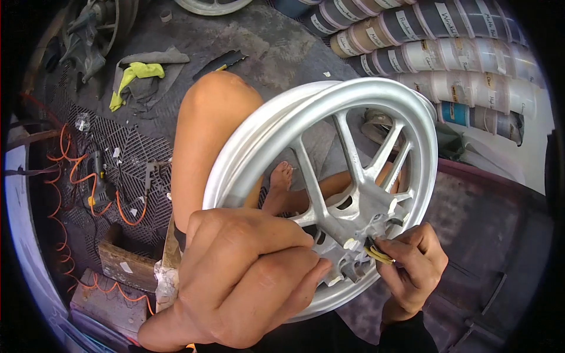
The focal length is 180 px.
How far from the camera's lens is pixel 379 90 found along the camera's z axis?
0.127 metres

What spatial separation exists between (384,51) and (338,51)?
22.9 centimetres

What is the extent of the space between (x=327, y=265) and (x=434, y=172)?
0.934 ft

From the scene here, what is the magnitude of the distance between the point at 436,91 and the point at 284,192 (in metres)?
0.813

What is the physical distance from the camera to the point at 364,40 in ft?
1.762

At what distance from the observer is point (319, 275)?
8.9 cm

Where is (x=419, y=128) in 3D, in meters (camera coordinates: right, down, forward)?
(0.186, -0.062, 0.190)

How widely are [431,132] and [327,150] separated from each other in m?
0.593

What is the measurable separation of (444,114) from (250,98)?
97.9 centimetres

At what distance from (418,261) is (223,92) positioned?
0.806ft

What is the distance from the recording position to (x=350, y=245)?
159mm

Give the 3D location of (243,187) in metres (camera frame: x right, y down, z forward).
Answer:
(-0.026, 0.009, 0.114)

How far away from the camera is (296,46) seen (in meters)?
0.627

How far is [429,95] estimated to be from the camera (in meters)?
0.550

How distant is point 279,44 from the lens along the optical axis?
602 millimetres

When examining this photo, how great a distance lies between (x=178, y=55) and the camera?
444 millimetres

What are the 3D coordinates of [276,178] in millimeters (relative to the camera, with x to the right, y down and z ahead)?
(-29, 16, 705)

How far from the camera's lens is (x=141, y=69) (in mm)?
337
